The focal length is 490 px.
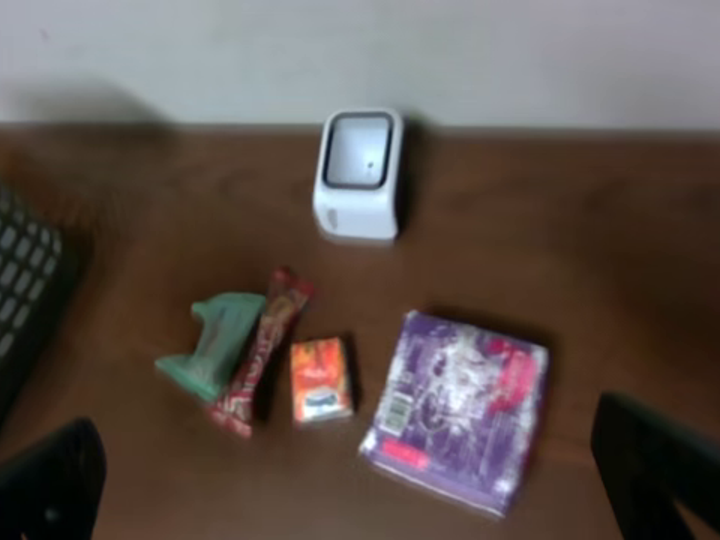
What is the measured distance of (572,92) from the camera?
48.7 cm

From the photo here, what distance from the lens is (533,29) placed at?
1.430ft

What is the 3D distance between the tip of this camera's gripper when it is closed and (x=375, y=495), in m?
0.362

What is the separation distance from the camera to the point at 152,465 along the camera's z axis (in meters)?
0.484

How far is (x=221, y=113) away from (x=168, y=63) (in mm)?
92

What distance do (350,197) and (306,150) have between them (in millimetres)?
164

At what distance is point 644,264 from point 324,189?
30.5 cm

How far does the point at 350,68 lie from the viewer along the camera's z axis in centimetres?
53.2

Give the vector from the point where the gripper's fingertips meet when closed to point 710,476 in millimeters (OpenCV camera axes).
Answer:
(53, -7, -27)

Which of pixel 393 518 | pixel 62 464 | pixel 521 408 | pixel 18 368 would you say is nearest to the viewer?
pixel 62 464

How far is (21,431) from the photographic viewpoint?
0.546 metres

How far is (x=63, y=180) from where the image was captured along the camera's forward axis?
0.732 metres

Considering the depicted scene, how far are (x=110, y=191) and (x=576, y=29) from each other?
62.0cm

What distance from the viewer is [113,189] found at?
69.1cm

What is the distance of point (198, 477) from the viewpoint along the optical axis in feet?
1.530

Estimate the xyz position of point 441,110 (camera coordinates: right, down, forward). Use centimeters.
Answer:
(9.2, -18.1, 55.5)

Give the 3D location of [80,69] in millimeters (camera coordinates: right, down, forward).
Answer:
(-398, -285, 664)

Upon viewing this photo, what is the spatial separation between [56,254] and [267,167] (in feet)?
0.943

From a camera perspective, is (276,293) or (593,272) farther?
(276,293)

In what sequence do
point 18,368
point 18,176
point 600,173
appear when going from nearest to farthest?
point 600,173
point 18,368
point 18,176

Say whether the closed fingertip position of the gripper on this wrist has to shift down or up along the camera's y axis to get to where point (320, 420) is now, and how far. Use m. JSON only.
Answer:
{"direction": "down", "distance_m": 0.102}

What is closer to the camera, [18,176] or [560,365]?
[560,365]

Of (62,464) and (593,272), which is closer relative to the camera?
(62,464)

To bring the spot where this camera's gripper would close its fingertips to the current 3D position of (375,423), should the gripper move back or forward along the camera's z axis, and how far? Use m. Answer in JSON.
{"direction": "forward", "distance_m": 0.296}

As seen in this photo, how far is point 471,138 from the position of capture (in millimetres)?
559

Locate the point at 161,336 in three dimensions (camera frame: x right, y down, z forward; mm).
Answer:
(-231, 77, 552)

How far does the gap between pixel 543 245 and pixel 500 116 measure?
0.158 meters
